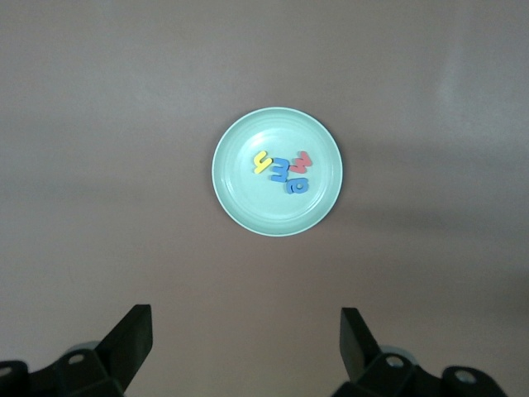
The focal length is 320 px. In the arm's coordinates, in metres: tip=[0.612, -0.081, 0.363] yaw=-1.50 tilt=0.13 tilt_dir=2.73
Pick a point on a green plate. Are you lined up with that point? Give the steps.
Green plate: at (264, 208)
Going straight down, the gripper lands at: (274, 194)
Offset right in the image ~ -0.017 m
Offset up in the image ~ -0.024 m
Image right, in the arm's axes = (cos(yaw), sin(yaw)) = (cos(-1.50), sin(-1.50)) = (0.071, -0.997)
Image up, in the arm's axes = (-sin(yaw), cos(yaw)) = (0.997, 0.071)
Move = offset right * image right + offset up * image up = -0.017 * (0.071, -0.997) + (-0.024) * (0.997, 0.071) = (-0.025, 0.015) m
Target = tip + move = (0.612, -0.081) + (-0.025, 0.015) = (0.587, -0.066) m
Distance to move = sqrt((-0.025)**2 + 0.015**2) = 0.029 m
Lined up (within 0.02 m)? 0.029 >= 0.02, so no
